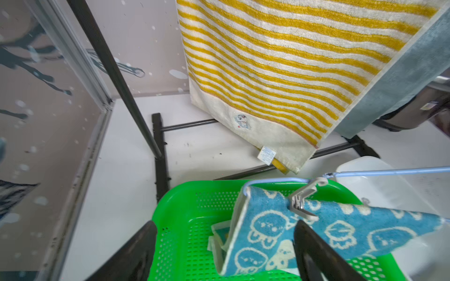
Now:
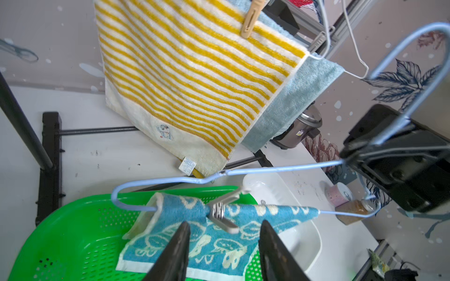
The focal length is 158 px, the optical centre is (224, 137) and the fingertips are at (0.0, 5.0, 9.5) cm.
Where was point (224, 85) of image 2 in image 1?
[313, 57]
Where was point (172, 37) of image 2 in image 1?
[249, 16]
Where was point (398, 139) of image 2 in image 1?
out of view
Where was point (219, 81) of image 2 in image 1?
[307, 53]
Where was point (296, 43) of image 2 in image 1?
out of view
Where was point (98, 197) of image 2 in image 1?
[194, 182]
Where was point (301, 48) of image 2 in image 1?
out of view
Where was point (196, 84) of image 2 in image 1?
[277, 64]
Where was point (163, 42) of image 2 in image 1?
[239, 25]
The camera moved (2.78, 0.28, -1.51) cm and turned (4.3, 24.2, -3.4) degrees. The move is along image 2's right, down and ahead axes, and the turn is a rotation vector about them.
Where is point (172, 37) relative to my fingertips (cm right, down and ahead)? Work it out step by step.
Same point in image 1: (249, 16)
Lens distortion: small
Without the rotation = (249, 16) rotated by (-4.3, -24.2, 3.4) degrees = (188, 32)
Shift in x = 188 − 172 = 16 px
Pixels from centre = 188 − 224 = -36 px
Depth = (focal length × move right − pixels from centre × move ahead) / shift = (158 × 2.78 − (-36) × (-1.51)) / 16 = (439.24 − 54.36) / 16 = 384.88 / 16 = 24.1 cm
Right of the camera ≈ -7.9 cm
Down from the camera ≈ -14.3 cm
From the fingertips = (right, down, depth) − fingertips = (-7.9, -14.3, 24.1) − (0.0, 5.0, 9.5) = (-7.9, -19.3, 14.6) cm
Between the fingers? no
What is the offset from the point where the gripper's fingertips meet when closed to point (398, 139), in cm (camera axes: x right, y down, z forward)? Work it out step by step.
Same point in image 1: out of view, so can't triangulate
Estimated depth ≈ 14.3 cm
Right of the camera = (x − centre x) × depth / focal length = (398 − 224) × 14.3 / 158 = 15.7 cm
Down from the camera = (y − centre y) × depth / focal length = (139 − 137) × 14.3 / 158 = 0.2 cm
From the fingertips = (right, down, depth) − fingertips = (15.7, 0.2, 14.3) − (0.0, 5.0, 9.5) = (15.7, -4.8, 4.8) cm
Between the fingers? no
